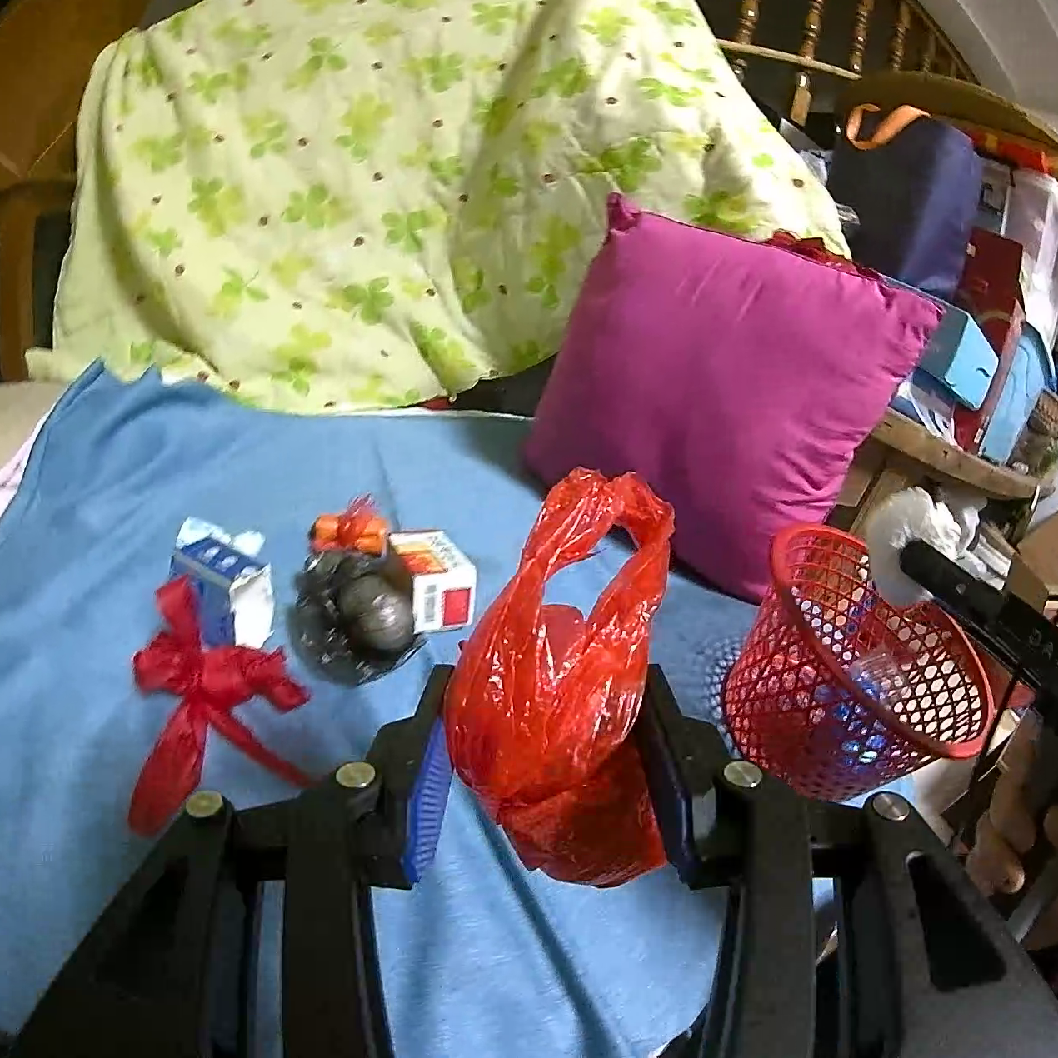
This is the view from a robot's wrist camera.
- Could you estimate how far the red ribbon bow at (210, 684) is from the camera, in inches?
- about 10.5 in
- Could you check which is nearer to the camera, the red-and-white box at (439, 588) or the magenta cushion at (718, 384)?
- the red-and-white box
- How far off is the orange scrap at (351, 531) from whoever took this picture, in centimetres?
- about 42.8 cm
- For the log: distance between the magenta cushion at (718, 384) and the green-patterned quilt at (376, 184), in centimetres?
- about 79.5 cm
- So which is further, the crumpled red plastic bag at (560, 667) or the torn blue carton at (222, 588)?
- the torn blue carton
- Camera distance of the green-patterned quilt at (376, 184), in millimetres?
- about 762 mm
